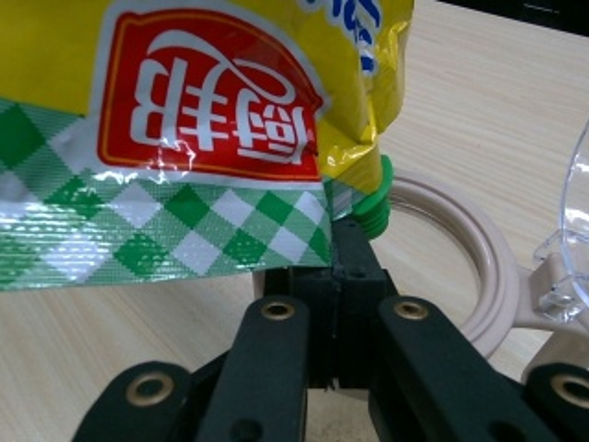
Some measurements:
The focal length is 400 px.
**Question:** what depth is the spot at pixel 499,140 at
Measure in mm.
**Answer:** Around 313 mm.

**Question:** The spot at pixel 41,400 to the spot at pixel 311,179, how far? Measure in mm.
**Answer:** Approximately 181 mm.

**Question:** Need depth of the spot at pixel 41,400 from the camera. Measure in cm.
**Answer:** 18.2 cm.

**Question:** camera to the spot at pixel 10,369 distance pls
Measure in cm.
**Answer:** 19.2 cm, roughly.

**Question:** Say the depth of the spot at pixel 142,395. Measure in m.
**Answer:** 0.056 m, roughly.

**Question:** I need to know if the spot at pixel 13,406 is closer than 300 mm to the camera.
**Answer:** Yes.

